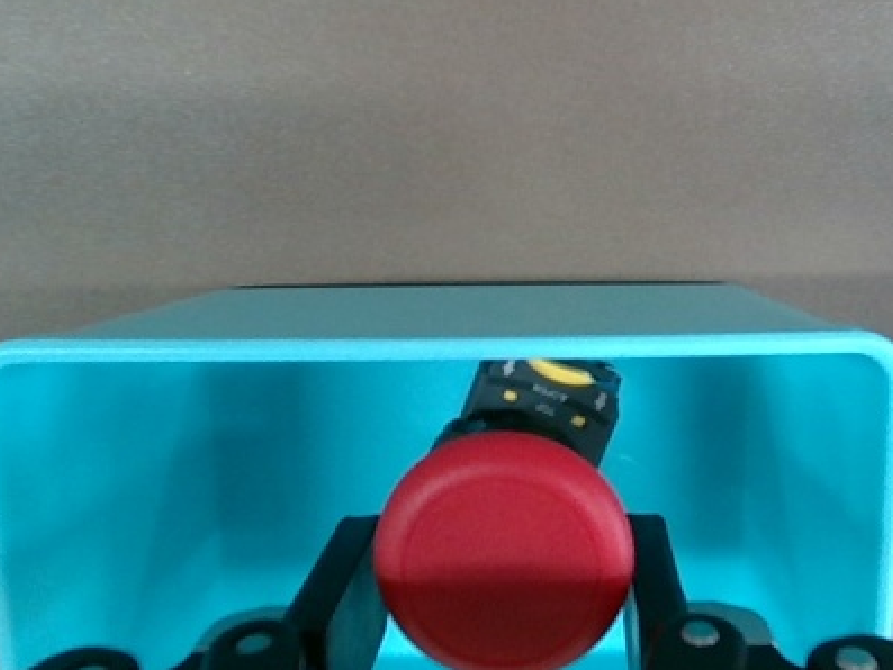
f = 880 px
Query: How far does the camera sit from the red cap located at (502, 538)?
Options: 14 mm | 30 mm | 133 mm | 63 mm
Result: 133 mm
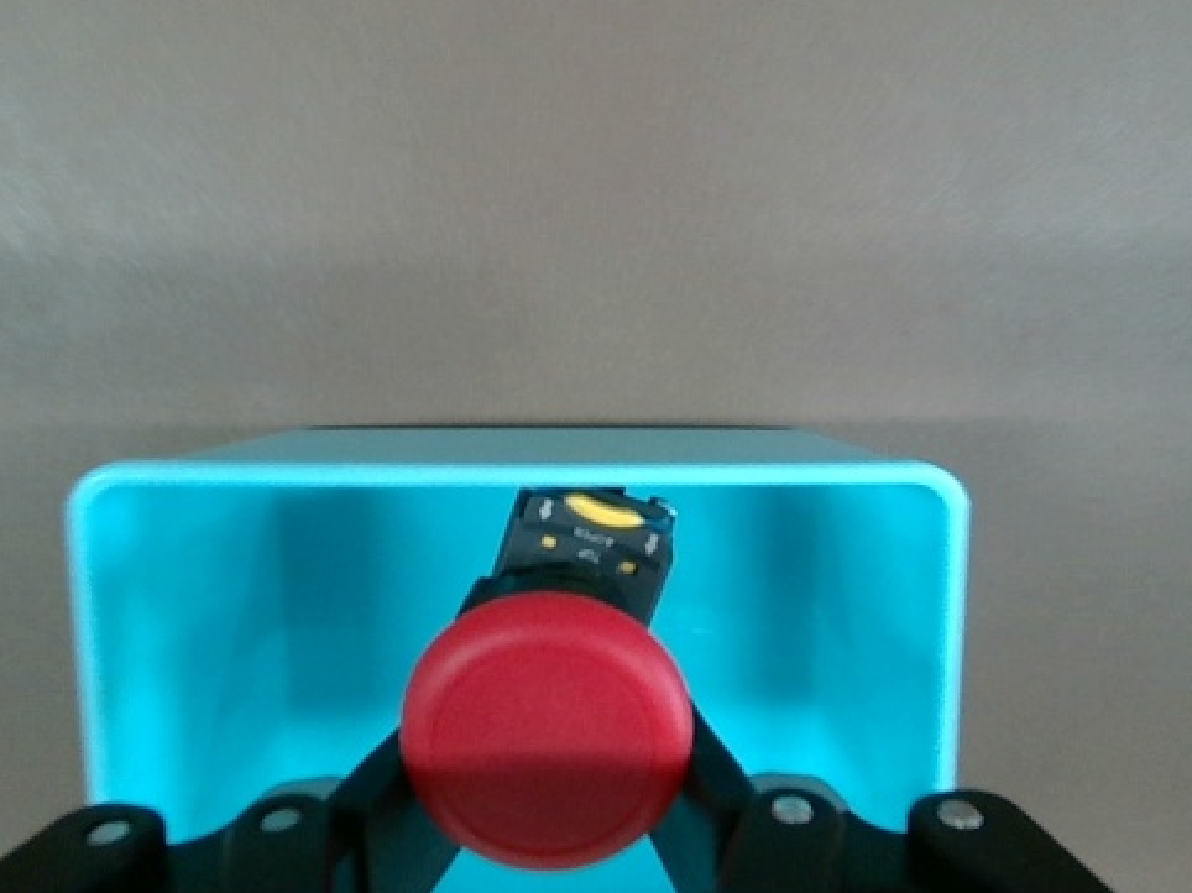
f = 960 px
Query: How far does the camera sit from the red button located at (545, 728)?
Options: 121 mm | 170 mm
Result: 121 mm
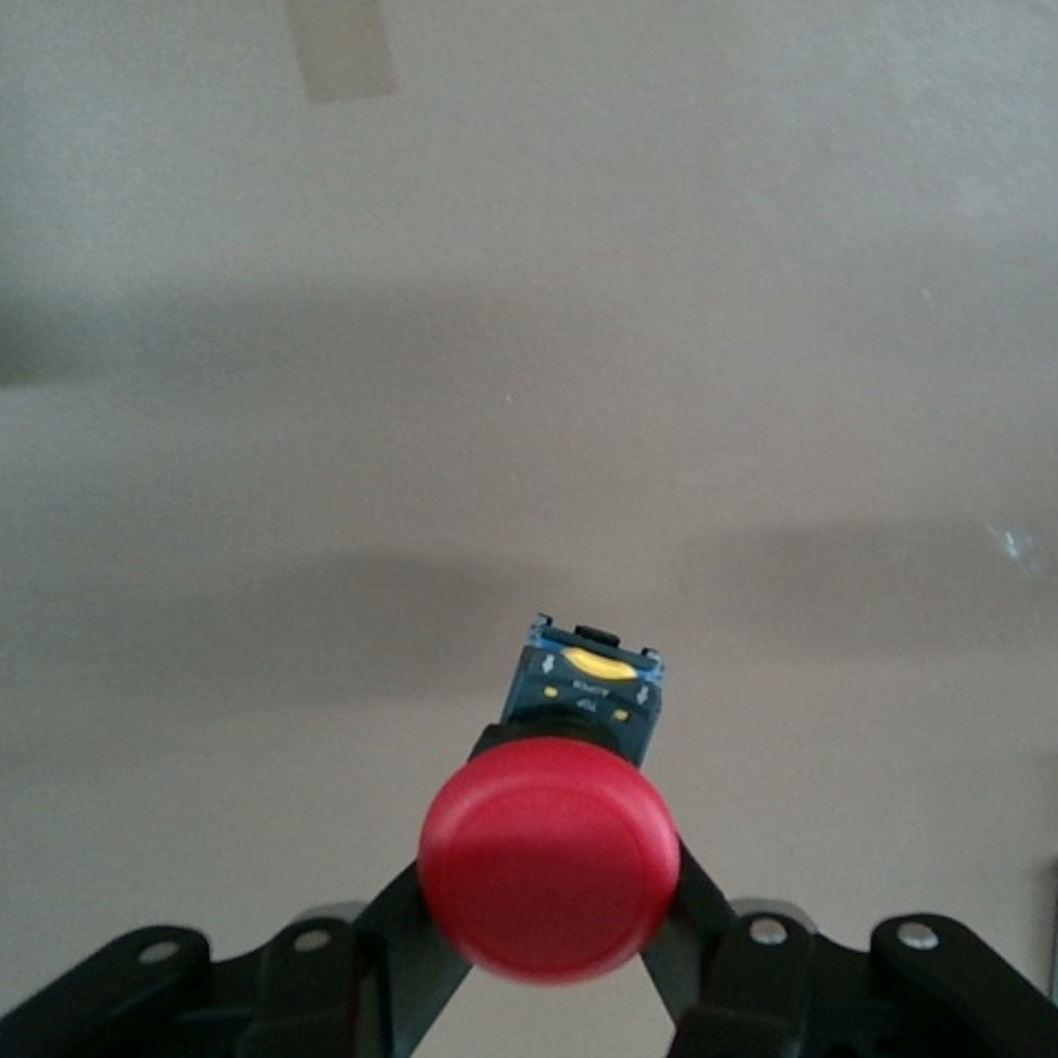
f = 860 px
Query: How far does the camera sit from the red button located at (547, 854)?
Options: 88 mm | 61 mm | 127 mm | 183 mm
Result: 127 mm
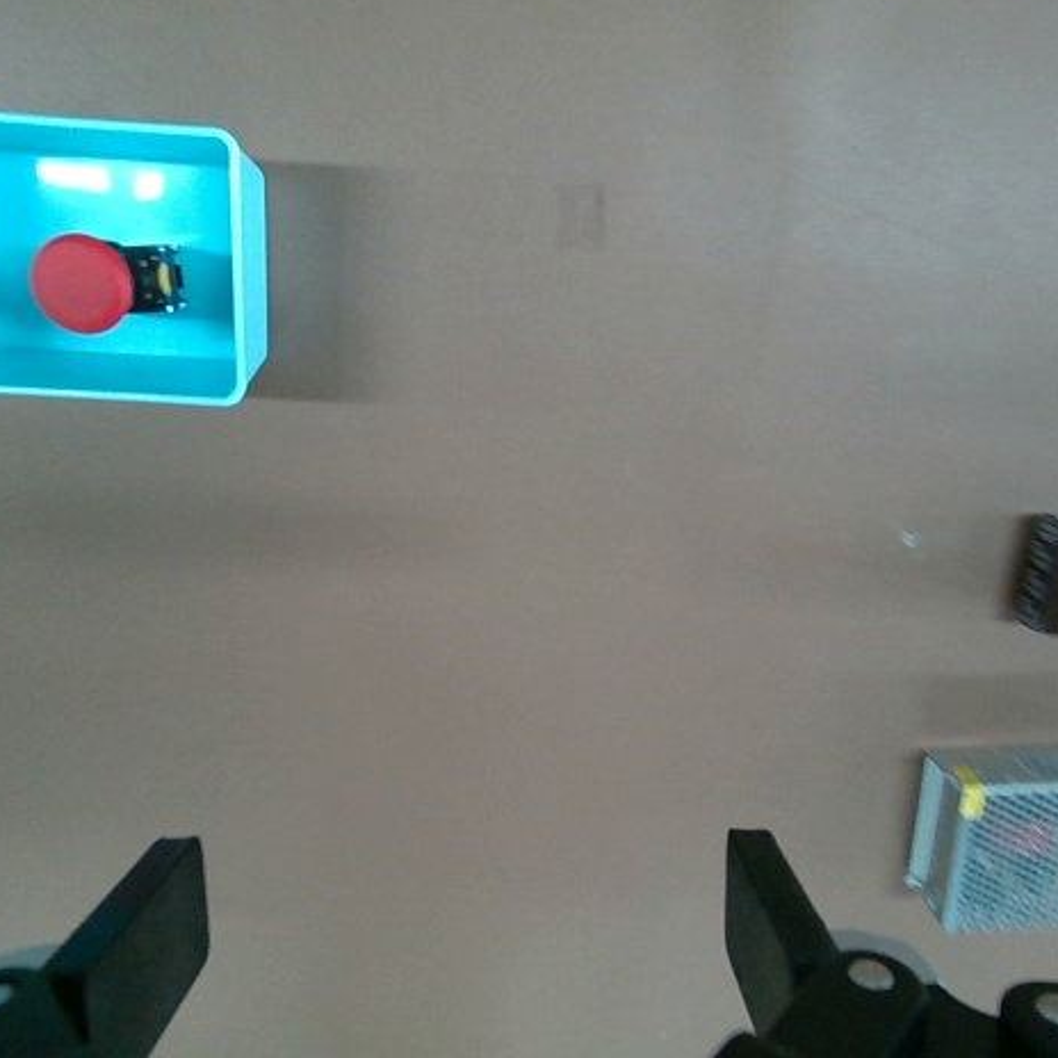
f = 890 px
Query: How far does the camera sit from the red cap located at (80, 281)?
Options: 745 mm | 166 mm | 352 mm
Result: 352 mm
